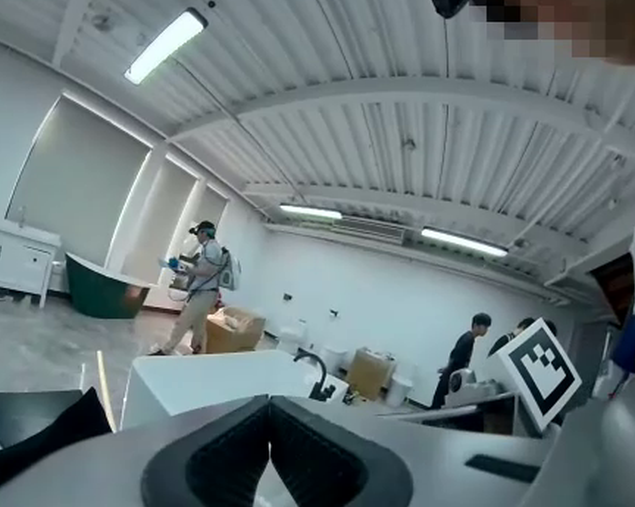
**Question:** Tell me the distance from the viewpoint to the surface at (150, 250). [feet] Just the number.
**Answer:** 10.2

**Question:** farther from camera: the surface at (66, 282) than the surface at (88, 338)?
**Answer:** Yes.

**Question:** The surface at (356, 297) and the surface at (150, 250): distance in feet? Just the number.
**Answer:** 13.2

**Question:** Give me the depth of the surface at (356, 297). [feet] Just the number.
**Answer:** 15.0

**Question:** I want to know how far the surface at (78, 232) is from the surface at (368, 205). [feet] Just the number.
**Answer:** 13.8

